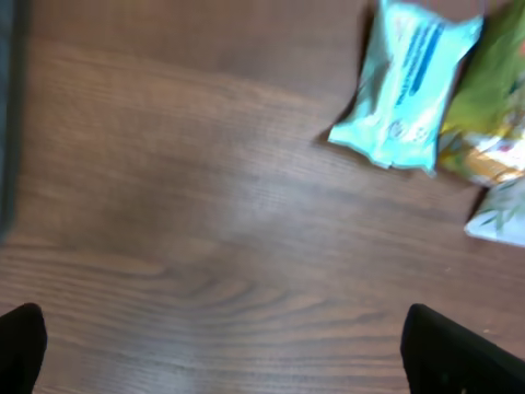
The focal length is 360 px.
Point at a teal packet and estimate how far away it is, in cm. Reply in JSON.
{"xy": [403, 82], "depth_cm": 25.5}
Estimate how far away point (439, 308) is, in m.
0.287
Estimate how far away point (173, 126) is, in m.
0.293
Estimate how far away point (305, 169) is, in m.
0.289
